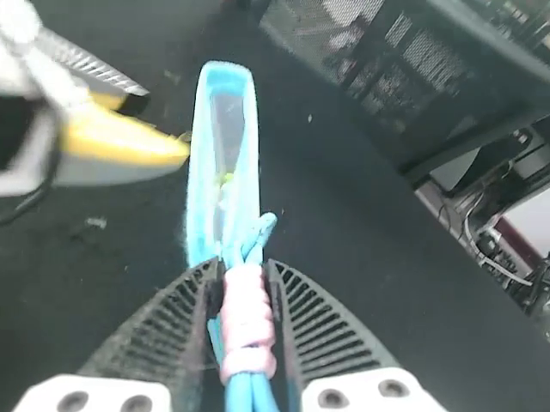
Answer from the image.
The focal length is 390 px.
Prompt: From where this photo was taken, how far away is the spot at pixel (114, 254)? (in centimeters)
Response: approximately 33 cm

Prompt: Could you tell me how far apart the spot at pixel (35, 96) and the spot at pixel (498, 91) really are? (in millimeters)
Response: approximately 454 mm

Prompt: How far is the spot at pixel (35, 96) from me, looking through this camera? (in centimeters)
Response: approximately 14 cm

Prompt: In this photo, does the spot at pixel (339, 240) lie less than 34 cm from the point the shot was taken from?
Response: nope

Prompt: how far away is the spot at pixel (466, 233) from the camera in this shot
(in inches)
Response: approximately 47 in

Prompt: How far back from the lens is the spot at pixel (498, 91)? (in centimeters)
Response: approximately 43 cm

